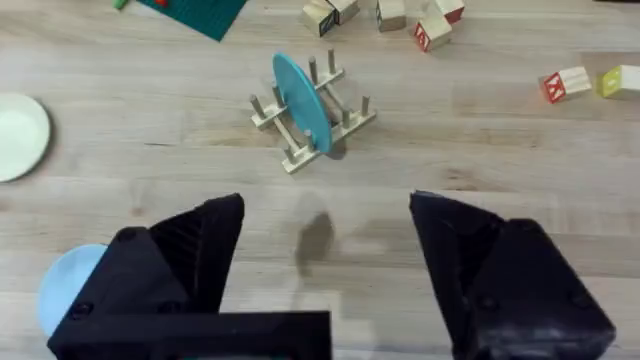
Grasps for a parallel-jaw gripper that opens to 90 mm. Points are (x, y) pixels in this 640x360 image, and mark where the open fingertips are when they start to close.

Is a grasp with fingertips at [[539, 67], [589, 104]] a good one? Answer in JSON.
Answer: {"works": true}

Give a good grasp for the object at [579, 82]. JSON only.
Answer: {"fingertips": [[531, 92], [591, 79]]}

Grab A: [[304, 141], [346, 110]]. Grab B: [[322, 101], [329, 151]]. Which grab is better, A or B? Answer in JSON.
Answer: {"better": "A", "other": "finger_hits_object"}

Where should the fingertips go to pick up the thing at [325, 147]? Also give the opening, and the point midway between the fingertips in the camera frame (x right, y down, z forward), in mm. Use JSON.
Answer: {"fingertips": [[303, 139], [344, 109]], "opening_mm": 51, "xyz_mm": [0, -49, 358]}

